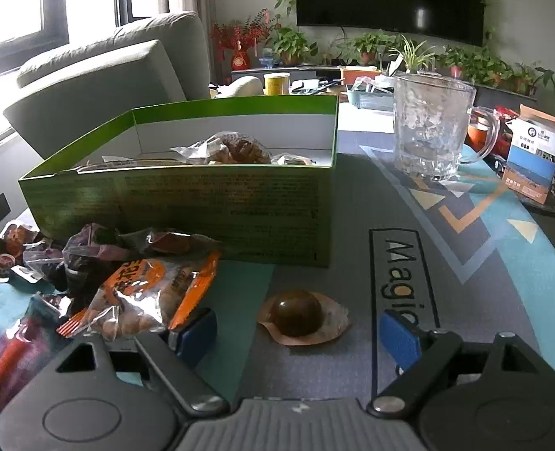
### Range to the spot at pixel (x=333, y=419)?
49 mm.

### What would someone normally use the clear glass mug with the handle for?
It is normally used for holding and drinking beverages.

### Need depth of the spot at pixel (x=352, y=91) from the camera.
915 mm.

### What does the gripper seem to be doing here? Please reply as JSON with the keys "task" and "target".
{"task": "reaching for a small item on the table, probably to pick it up", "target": "small round brown item in a paper cup"}

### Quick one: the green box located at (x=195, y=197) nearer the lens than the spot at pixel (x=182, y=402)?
No.

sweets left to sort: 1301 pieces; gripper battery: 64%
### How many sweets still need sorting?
1301 pieces

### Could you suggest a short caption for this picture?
Gripper reaching across a table of wrapped treats

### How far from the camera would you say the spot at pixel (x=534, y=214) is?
596 mm.

